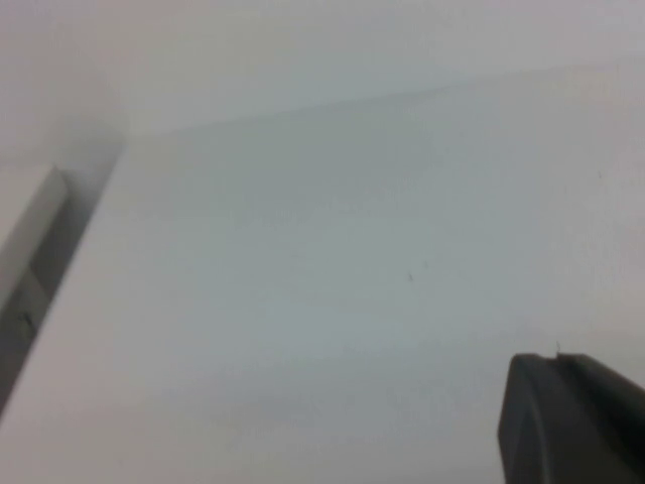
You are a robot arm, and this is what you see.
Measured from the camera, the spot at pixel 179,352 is 14 inches away.
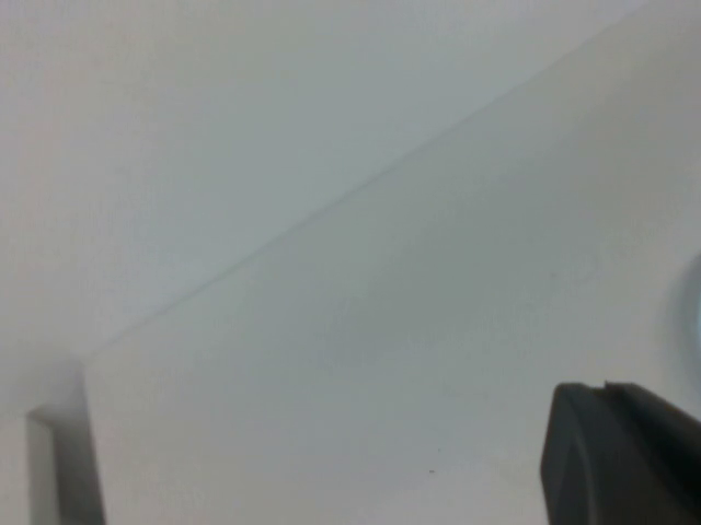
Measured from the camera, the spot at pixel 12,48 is 15 inches away.
